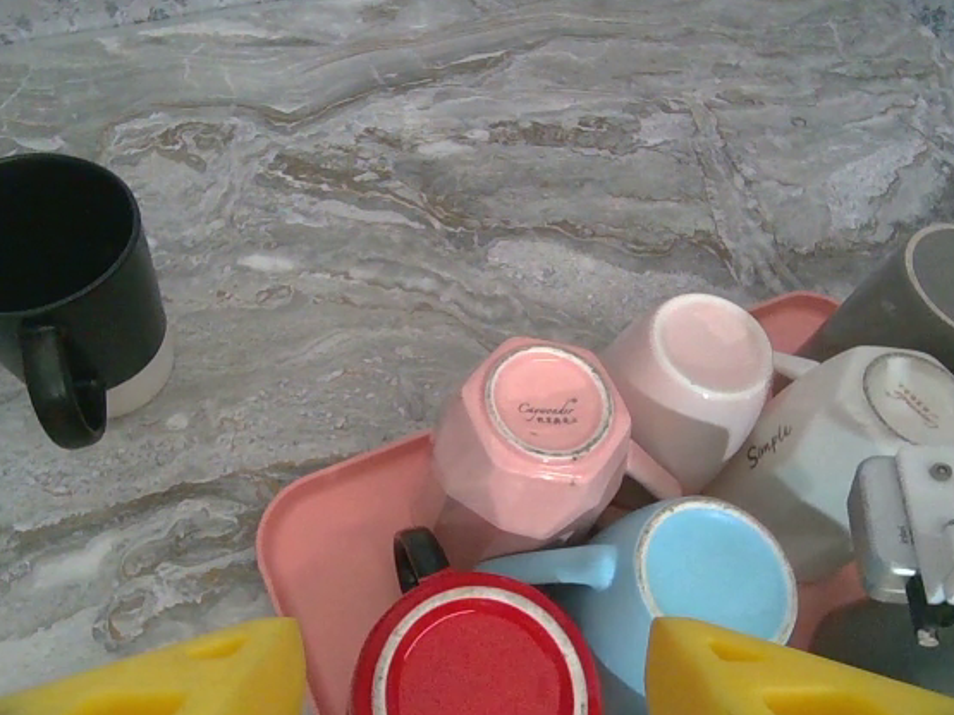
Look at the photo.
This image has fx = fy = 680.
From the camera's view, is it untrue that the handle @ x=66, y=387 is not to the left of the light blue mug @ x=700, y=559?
yes
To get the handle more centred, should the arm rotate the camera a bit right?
no
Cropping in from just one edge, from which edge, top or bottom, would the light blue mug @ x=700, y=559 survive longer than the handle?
top
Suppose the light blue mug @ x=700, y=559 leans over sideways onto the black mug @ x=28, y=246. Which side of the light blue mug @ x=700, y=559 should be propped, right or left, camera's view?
left
